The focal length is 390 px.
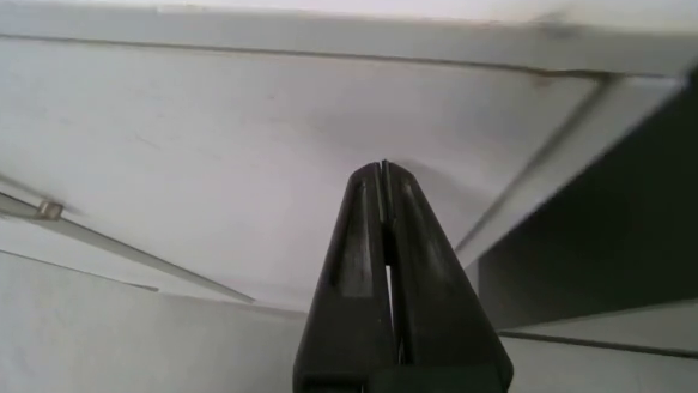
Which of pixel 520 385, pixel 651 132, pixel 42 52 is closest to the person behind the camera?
pixel 42 52

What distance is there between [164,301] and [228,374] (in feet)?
0.757

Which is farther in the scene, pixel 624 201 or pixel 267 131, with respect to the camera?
pixel 624 201

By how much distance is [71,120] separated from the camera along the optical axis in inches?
6.29

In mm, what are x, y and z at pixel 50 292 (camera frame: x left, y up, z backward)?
(722, -234, -971)

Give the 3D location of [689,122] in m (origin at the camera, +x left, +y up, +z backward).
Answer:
(-0.245, 0.053, -0.282)

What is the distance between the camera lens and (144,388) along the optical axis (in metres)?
0.885

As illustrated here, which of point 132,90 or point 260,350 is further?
point 260,350

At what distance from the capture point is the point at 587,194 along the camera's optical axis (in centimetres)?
41.4

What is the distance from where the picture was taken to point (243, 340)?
2.997 feet

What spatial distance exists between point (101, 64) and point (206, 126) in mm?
39

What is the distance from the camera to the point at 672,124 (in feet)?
0.976

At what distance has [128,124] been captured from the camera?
156mm

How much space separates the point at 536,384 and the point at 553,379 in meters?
0.038

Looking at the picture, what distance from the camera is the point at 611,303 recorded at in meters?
0.360

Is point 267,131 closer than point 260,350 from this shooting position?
Yes

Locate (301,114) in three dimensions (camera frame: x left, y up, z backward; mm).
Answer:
(16, 28, -134)

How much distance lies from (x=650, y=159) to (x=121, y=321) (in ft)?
3.444

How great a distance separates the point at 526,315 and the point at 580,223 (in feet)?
0.667

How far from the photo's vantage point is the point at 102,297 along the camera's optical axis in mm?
961

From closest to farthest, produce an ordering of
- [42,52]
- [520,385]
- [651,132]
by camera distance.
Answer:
1. [42,52]
2. [651,132]
3. [520,385]

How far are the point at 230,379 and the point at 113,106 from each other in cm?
88.1

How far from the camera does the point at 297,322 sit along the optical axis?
92.2 centimetres
